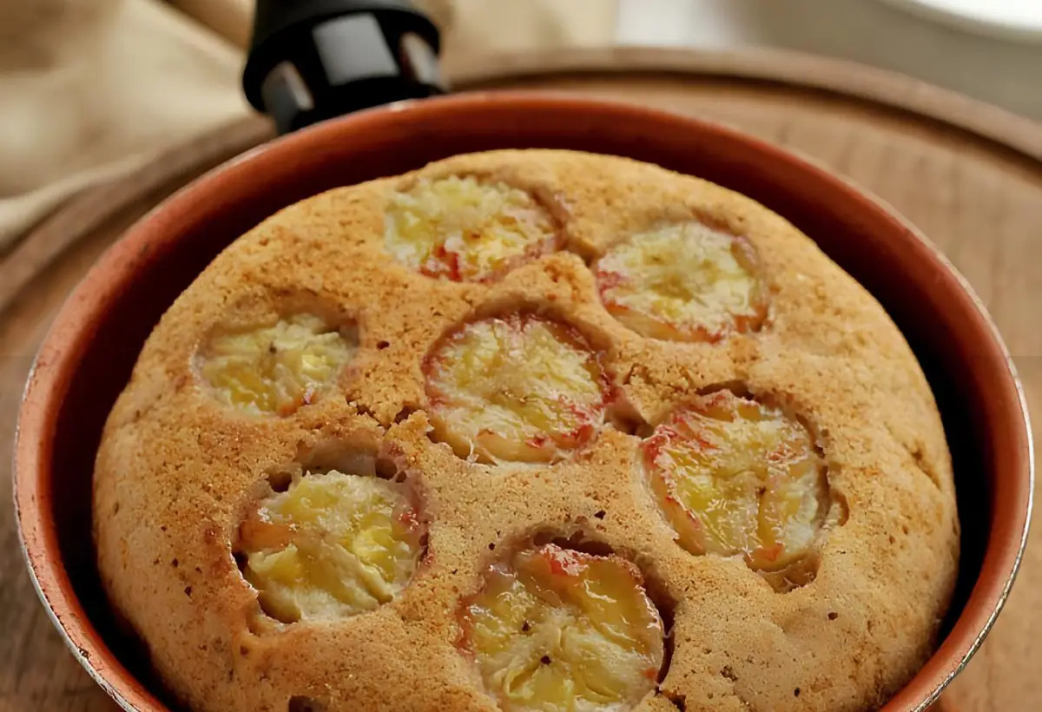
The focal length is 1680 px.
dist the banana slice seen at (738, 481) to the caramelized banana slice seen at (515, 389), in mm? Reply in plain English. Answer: About 42 millimetres.
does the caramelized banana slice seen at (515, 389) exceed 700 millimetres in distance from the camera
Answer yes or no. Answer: No.
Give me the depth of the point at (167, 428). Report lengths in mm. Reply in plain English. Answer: Roughly 292 millimetres.
